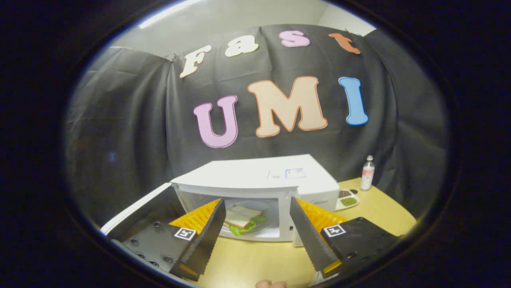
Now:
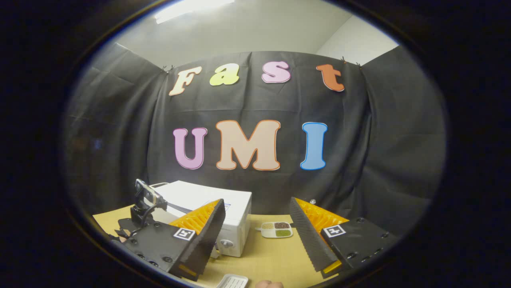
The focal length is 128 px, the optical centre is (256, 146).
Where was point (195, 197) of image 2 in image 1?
[248, 169]
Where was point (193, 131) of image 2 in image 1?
[219, 102]
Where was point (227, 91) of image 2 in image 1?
[249, 58]
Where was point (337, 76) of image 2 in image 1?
[349, 42]
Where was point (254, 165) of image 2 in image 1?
[300, 125]
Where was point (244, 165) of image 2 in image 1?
[289, 127]
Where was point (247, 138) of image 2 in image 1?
[287, 96]
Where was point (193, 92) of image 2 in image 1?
[208, 67]
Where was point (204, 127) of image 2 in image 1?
[232, 94]
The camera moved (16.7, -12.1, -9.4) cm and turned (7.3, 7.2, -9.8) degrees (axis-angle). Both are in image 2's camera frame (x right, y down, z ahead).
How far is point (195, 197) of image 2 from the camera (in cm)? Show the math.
Same point in image 1: (248, 169)
Lens distortion: too large to triangulate
Depth ≈ 44.9 cm
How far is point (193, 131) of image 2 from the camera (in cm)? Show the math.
Same point in image 1: (219, 102)
Lens distortion: too large to triangulate
Depth ≈ 75.3 cm
